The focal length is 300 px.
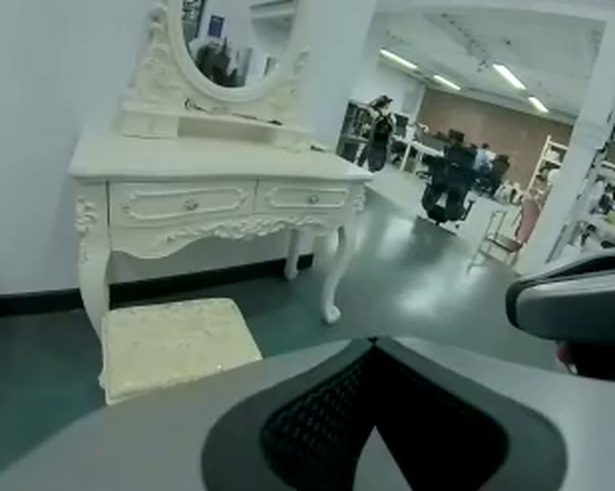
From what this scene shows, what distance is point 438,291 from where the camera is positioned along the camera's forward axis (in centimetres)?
195.9

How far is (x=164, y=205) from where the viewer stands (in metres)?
0.747

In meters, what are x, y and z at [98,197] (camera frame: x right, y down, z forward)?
(-0.498, -0.097, 0.659)

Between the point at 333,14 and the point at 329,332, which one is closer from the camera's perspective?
the point at 333,14

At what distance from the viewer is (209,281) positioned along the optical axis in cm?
149.2

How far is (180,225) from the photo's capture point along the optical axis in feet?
2.632

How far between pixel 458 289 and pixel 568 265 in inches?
85.44

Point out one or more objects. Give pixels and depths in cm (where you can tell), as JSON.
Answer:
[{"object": "pale stool", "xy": [178, 342], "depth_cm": 70.6}, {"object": "oval mirror", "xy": [229, 10]}]

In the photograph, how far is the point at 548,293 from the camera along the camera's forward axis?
0.103 m

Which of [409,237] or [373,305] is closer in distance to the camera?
[373,305]

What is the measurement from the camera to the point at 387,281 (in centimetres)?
191.7

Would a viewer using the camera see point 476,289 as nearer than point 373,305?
No

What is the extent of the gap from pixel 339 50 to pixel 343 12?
0.560 feet

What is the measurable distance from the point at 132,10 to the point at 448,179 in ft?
9.230

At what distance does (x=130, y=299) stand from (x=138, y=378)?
802 millimetres

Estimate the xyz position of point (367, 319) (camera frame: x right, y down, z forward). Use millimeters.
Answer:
(305, 393, 1560)

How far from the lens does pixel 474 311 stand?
6.034 feet

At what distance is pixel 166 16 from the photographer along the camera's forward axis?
774 mm
